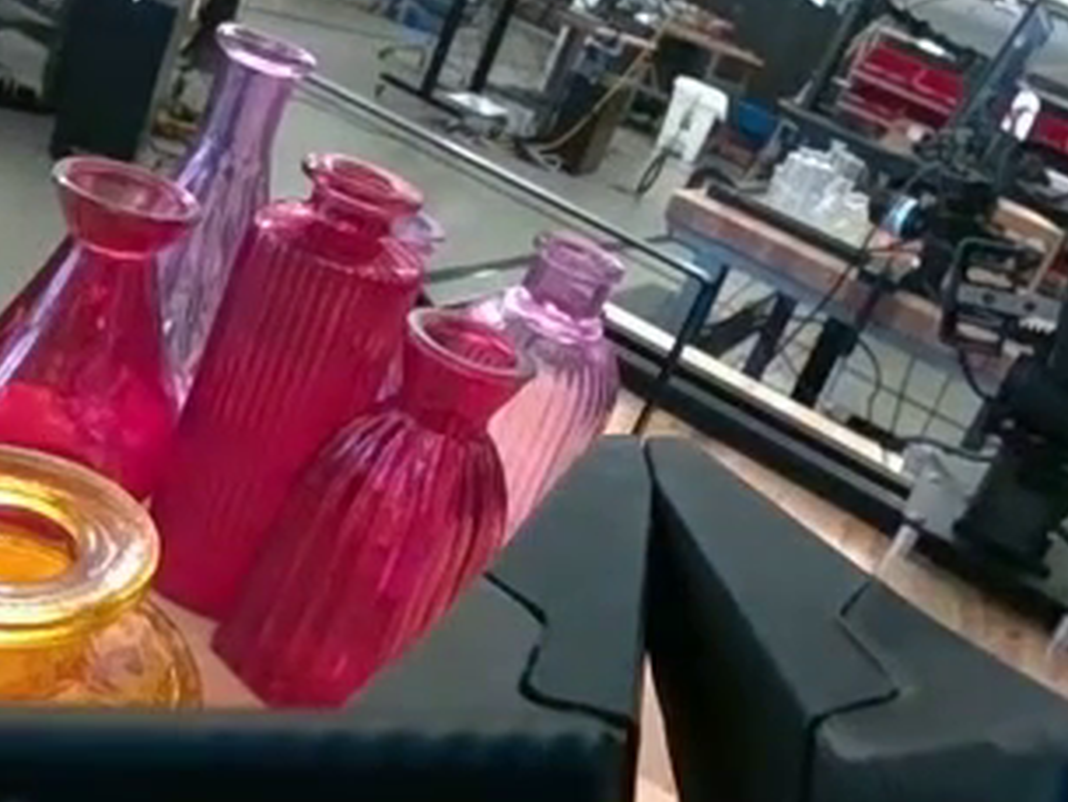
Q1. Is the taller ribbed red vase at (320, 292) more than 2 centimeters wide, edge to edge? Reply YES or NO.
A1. YES

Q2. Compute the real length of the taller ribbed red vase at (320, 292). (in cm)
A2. 13.4 centimeters

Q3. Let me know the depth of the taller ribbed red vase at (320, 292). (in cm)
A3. 30.0 centimeters

